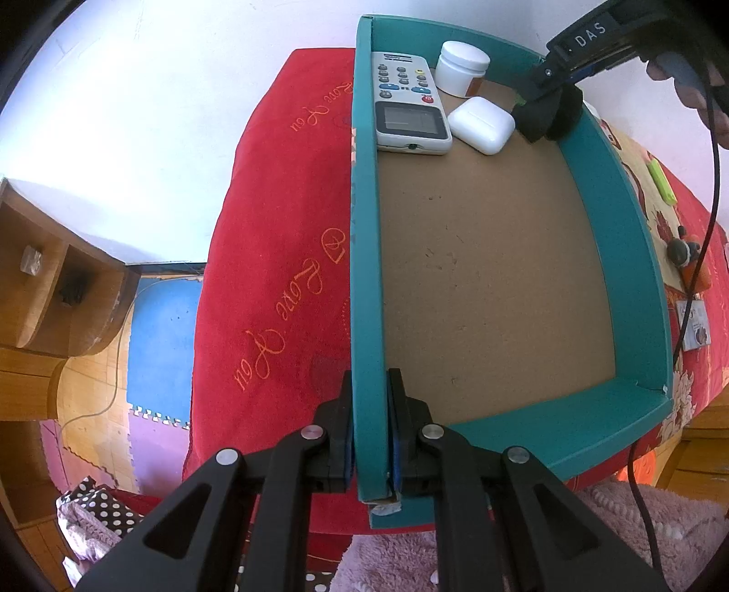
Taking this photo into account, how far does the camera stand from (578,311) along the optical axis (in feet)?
0.484

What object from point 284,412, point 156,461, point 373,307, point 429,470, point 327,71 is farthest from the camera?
point 156,461

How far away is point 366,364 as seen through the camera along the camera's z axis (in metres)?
0.085

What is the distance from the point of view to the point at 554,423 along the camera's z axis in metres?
0.114

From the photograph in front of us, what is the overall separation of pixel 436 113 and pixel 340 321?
0.156m

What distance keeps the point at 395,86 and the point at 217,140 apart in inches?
12.55

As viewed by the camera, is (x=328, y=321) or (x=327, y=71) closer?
(x=328, y=321)

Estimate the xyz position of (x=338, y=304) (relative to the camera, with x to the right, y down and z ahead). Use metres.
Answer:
(-0.015, 0.000, 0.141)

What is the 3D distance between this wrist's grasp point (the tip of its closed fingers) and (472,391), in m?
0.055

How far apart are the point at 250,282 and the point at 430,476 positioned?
126 mm

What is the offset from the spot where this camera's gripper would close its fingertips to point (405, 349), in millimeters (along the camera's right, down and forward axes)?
(19, -13, 6)

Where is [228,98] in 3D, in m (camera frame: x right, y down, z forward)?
(-0.181, -0.269, 0.255)

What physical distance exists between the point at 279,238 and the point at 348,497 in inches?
5.63

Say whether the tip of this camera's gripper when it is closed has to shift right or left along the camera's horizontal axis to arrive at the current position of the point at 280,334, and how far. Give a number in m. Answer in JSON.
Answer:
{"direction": "left", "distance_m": 0.044}

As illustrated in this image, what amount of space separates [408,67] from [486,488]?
275mm

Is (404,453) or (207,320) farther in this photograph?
(207,320)

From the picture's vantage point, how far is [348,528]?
0.113m

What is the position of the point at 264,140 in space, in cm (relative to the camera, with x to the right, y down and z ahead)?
(-7.4, -11.8, 16.5)

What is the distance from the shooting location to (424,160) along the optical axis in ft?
0.533

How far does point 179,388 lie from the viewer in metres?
0.842

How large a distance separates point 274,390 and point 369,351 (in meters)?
0.072

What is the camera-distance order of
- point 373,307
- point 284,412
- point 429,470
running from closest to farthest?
point 429,470 → point 373,307 → point 284,412

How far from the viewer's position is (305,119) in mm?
169

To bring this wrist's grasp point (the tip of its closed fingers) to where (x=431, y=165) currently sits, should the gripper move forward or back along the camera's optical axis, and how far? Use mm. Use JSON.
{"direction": "forward", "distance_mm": 31}

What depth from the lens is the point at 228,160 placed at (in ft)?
1.269

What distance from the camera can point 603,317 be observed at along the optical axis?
149mm

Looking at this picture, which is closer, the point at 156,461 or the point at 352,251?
the point at 352,251
